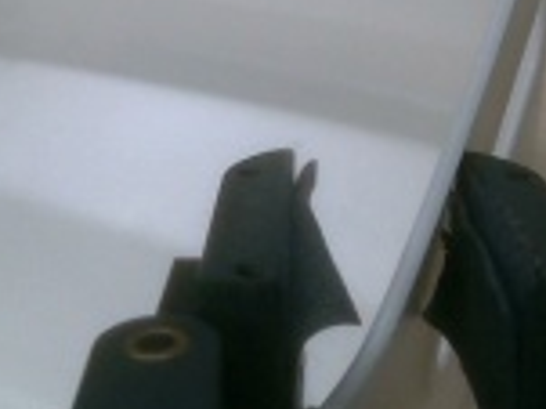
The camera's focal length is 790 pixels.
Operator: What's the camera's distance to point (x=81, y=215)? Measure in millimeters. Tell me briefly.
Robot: Point (x=81, y=215) sits 281 mm from the camera.
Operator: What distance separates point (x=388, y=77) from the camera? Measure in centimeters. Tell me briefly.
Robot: The camera is separated from point (x=388, y=77) by 27 cm.
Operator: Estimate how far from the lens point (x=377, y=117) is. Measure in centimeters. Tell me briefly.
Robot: In this image, the depth of point (x=377, y=117) is roughly 27 cm.
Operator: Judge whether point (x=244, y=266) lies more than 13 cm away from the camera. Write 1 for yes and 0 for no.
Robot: 0
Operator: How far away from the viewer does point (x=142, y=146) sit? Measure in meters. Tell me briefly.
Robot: Point (x=142, y=146) sits 0.29 m from the camera.
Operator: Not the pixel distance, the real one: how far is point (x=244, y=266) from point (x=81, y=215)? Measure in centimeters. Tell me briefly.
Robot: The vector from point (x=244, y=266) to point (x=81, y=215) has a length of 21 cm.
